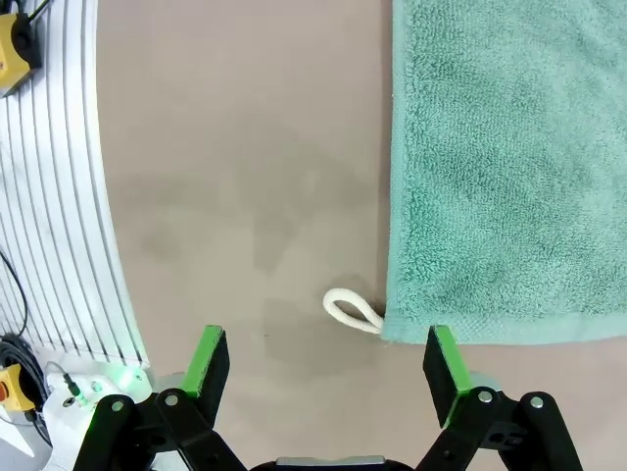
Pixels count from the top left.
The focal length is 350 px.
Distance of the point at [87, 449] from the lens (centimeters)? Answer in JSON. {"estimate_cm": 6.7}
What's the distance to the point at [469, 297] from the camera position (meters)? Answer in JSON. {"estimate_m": 0.161}
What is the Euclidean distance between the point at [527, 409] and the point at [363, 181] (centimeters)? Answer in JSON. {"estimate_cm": 10.9}
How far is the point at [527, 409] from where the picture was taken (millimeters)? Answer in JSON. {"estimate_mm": 81}
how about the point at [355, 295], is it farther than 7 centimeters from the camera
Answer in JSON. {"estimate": true}
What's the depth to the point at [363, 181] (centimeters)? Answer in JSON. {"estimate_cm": 15.0}
